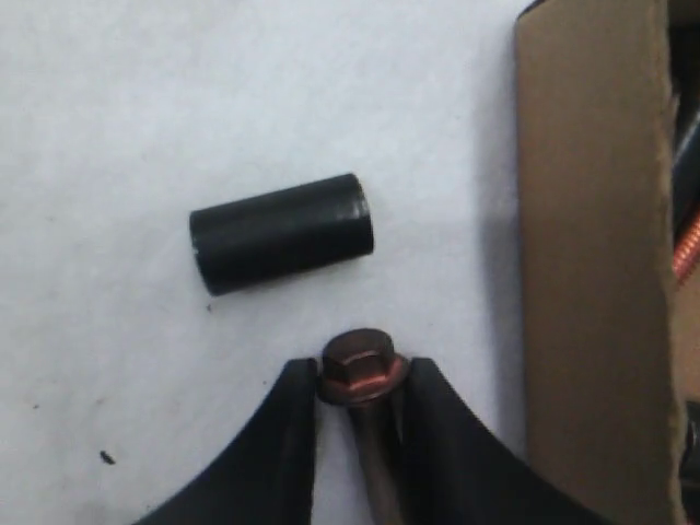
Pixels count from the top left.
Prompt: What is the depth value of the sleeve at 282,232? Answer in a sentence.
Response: The sleeve at 282,232 is at a depth of 4.0 in.

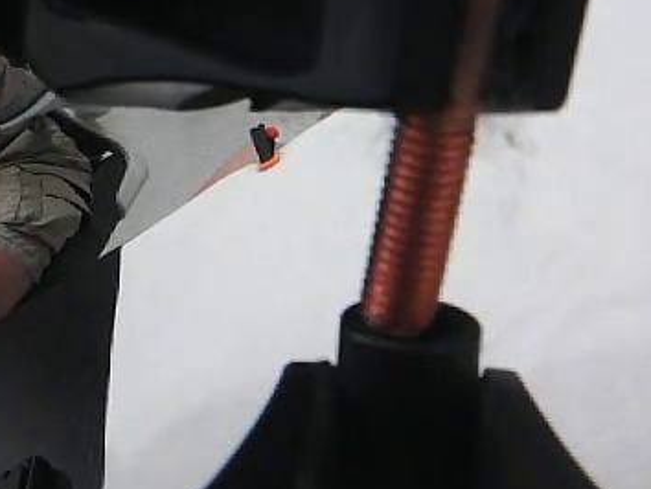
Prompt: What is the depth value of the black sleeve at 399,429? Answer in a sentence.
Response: The black sleeve at 399,429 is at a depth of 4.2 in.

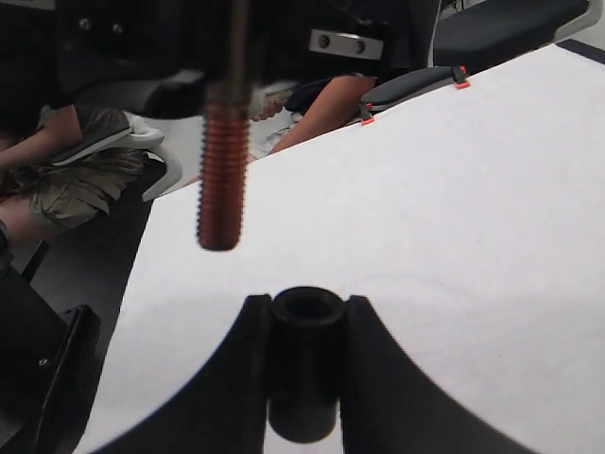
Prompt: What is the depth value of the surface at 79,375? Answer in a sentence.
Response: The surface at 79,375 is at a depth of 16.5 in.

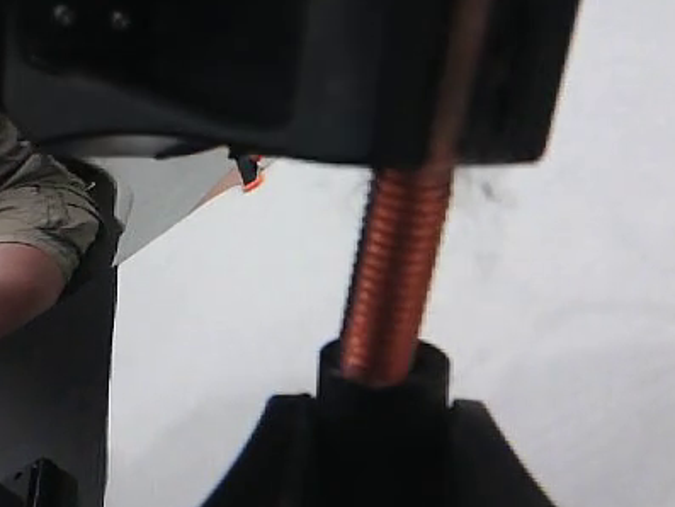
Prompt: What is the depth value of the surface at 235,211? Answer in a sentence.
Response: The surface at 235,211 is at a depth of 25.6 in.

